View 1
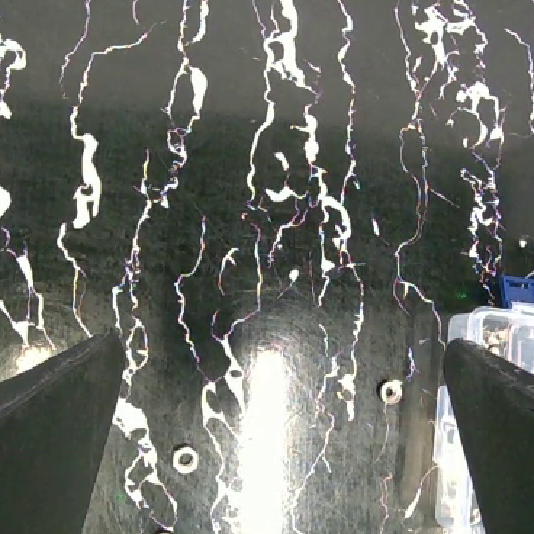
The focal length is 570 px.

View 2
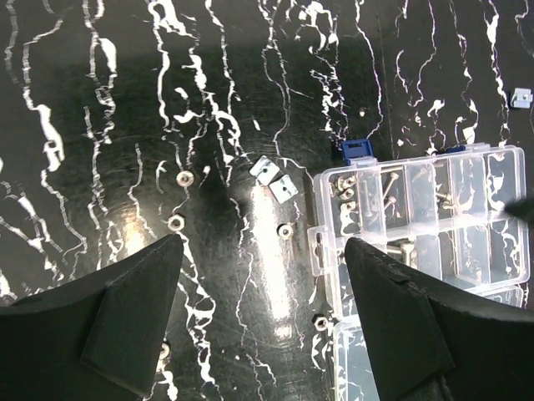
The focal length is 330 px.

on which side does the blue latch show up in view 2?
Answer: right
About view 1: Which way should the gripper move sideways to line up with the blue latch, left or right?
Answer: right
